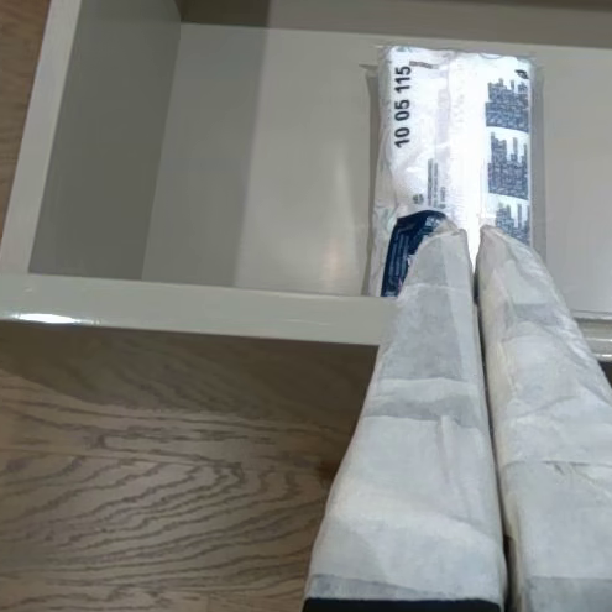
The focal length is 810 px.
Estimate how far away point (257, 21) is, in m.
0.580
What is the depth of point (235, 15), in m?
0.581
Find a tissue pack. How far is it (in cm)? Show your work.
Location: (453, 151)
Endpoints: (378, 169), (532, 178)
Size in the image = √((532 - 378)² + (178 - 169)²) = 154 px
True size ≈ 9.8 cm
Depth = focal length × true size / size in the image = 810 × 9.8 / 154 = 51.5 cm
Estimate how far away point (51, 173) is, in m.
0.376
